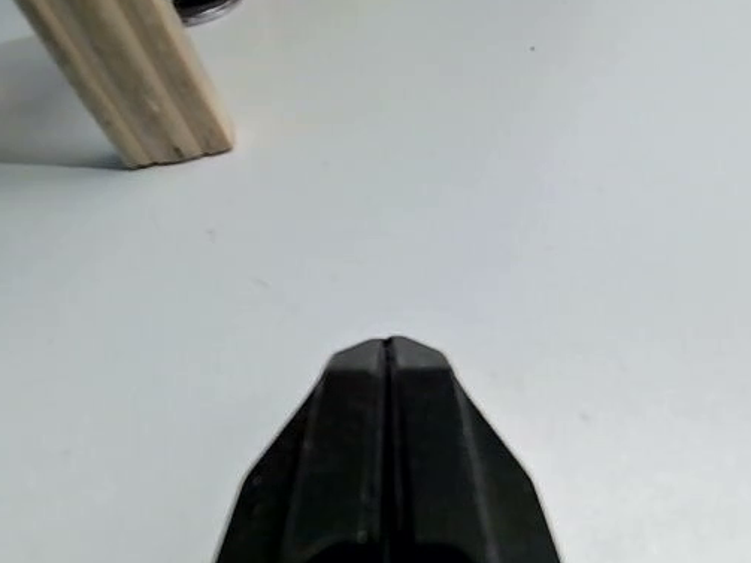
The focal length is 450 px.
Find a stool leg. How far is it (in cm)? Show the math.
Location: (127, 63)
Endpoints: (69, 80), (174, 9)
Apparent size = sqrt((174 - 69)**2 + (80 - 9)**2) = 127 px
True size ~ 4.2 cm
Distance = focal length * true size / apparent size = 450 * 4.2 / 127 = 14.9 cm
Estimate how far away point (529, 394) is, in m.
0.088
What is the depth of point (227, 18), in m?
0.239
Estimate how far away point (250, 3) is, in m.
0.247
